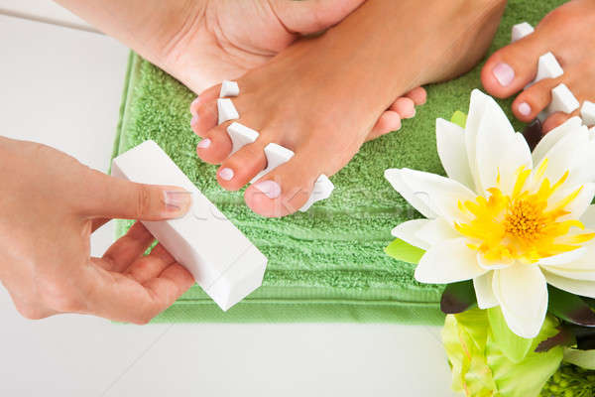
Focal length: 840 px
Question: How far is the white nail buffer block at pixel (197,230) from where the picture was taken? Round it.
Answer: 0.40 metres

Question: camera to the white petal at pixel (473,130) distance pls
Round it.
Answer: 0.37 metres

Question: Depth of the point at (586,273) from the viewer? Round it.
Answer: 0.35 metres

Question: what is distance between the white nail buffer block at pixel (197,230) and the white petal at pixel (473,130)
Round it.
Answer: 0.14 metres

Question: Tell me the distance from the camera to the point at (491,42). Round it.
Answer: 0.50 metres

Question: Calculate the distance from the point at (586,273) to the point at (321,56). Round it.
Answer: 0.20 metres

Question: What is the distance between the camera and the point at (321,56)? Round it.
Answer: 0.47 metres

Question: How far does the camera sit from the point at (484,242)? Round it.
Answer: 0.35 metres

